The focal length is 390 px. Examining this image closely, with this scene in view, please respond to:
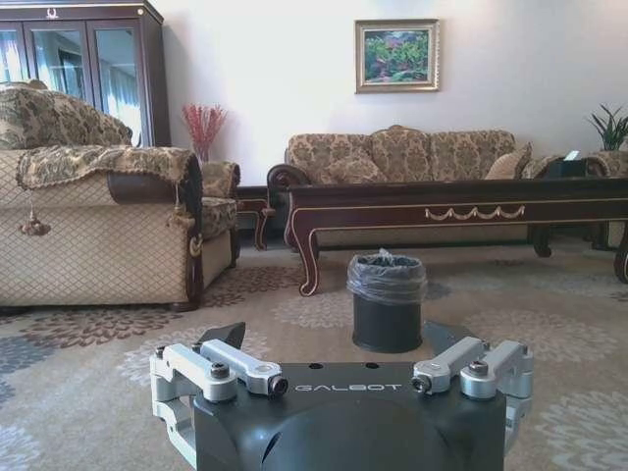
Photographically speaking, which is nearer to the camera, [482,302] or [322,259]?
[482,302]

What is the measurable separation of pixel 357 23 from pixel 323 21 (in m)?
0.32

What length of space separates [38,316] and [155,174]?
2.721ft

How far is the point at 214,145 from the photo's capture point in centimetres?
376.0

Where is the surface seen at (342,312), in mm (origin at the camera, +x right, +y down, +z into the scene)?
(109, 287, 1563)

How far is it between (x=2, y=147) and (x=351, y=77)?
9.613ft

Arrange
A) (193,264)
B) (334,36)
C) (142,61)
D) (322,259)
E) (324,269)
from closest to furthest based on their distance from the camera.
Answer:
(193,264) < (324,269) < (322,259) < (142,61) < (334,36)

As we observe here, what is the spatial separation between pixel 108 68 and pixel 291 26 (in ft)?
5.47

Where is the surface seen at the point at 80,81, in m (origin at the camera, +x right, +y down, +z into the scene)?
(-2.029, -1.379, 3.309)

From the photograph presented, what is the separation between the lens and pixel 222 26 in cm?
358.2

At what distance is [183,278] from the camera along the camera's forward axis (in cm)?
156.1

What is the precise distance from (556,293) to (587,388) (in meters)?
0.88

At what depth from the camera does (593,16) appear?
3.60 meters

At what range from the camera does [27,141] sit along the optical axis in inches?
59.02

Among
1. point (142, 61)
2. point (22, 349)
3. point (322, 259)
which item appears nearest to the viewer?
point (22, 349)

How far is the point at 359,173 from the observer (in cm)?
323.7

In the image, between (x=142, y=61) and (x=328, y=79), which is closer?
(x=142, y=61)

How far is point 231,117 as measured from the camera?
3718mm

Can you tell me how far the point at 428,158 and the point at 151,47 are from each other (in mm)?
2621

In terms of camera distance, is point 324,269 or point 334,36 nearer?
point 324,269

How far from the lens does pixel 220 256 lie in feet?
6.91

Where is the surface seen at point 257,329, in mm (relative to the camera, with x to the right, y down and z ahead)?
(-212, 319, 1406)

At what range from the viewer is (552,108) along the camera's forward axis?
370.5cm
